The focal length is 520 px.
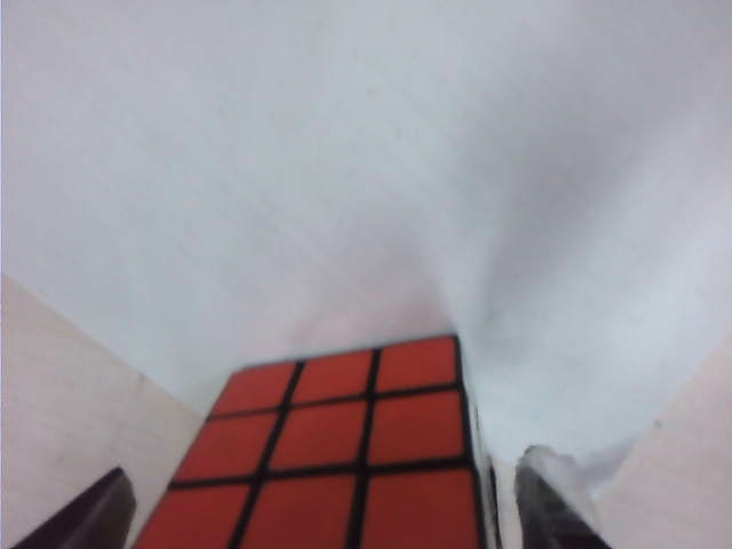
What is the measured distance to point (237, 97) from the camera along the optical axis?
0.337ft

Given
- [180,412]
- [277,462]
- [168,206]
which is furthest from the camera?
[180,412]

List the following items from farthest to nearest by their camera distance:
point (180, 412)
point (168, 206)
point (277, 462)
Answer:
1. point (180, 412)
2. point (168, 206)
3. point (277, 462)

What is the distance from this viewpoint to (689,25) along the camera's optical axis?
0.288 ft

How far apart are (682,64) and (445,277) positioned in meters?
0.06

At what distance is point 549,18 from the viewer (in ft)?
0.29

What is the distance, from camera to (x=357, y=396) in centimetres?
10.7

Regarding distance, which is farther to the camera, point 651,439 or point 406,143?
point 651,439

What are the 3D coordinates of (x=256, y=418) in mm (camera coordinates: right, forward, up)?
(-24, 109, -30)

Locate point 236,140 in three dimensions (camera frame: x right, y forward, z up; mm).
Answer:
(-28, 107, 27)

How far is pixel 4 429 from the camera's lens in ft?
0.51

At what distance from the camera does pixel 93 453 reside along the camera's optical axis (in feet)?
0.50

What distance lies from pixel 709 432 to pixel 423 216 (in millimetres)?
86

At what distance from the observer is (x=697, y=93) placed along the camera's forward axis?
9.2 cm

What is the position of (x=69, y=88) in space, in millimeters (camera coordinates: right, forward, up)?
(-62, 106, 38)

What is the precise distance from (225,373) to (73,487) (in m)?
0.07

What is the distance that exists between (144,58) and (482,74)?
0.213ft

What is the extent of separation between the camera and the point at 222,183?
0.365ft

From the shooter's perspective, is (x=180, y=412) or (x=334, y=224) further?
(x=180, y=412)

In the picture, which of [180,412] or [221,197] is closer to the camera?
[221,197]

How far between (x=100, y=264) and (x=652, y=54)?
12.3cm

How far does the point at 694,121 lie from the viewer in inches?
3.71
